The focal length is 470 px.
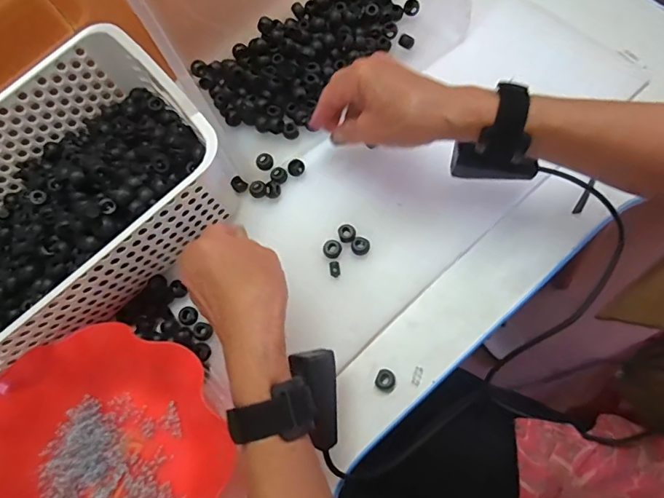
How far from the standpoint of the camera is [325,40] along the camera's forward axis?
50.8 cm

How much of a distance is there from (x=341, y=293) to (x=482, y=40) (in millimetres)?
322

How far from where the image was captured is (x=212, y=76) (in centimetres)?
51.6

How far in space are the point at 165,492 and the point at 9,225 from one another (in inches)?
12.25

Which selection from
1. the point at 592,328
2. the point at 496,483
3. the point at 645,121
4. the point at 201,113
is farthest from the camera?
the point at 592,328

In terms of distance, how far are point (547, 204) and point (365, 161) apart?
0.18 meters

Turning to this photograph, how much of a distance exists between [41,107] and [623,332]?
2.223 feet

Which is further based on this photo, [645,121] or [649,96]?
[649,96]

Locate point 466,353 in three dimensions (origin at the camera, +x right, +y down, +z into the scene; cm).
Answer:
(12.0, 9.3, 41.6)

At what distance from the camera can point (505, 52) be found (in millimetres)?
514

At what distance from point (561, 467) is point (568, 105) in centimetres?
32.8

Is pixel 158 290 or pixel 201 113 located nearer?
pixel 201 113

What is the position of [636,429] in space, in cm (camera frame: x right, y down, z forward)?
(30.8, 18.2, 47.2)

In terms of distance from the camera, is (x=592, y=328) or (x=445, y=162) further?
(x=592, y=328)

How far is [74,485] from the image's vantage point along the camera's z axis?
0.41m

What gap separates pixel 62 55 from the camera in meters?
0.44

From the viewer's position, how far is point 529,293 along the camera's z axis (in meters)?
0.43

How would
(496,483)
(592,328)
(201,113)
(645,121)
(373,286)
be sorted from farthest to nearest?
(592,328), (496,483), (373,286), (201,113), (645,121)

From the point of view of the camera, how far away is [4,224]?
1.569ft

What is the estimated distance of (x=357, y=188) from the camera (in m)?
0.48

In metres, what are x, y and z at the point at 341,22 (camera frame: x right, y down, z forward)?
(0.010, -0.252, 0.518)

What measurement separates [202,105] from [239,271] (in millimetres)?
155

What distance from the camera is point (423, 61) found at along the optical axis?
52.7 centimetres
